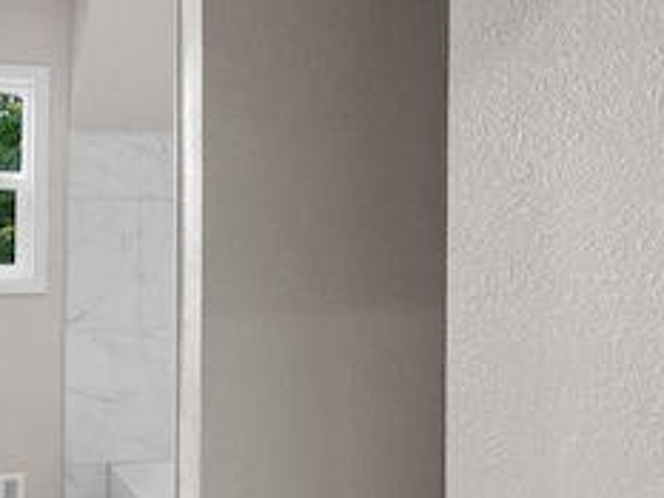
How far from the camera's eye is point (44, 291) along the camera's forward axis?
3.56 metres

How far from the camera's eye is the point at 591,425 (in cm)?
106

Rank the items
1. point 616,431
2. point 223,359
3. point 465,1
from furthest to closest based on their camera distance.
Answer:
point 223,359, point 465,1, point 616,431

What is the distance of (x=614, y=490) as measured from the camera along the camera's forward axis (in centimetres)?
103

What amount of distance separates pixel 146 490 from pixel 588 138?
266cm

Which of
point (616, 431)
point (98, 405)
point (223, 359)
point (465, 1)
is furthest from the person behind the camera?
point (98, 405)

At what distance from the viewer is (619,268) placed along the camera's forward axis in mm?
1053

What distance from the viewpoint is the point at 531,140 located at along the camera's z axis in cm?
118

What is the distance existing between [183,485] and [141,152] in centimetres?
219

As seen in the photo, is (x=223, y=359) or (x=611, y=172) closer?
(x=611, y=172)

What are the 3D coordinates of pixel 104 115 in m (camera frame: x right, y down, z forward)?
(-1.01, -0.59, 3.69)

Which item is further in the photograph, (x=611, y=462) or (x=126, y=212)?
(x=126, y=212)

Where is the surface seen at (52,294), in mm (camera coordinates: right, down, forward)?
(-1233, 193, 3587)

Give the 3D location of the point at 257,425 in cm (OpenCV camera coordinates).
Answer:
(-17, 41, 193)

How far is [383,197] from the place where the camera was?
2.15m

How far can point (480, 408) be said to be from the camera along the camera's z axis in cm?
122

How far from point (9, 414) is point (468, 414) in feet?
9.08

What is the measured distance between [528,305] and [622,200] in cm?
17

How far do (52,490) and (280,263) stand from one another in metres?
2.14

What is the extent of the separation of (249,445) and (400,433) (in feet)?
1.35

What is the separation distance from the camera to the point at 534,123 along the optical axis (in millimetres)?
1178

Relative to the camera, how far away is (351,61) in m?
2.12

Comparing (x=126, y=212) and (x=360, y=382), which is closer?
(x=360, y=382)
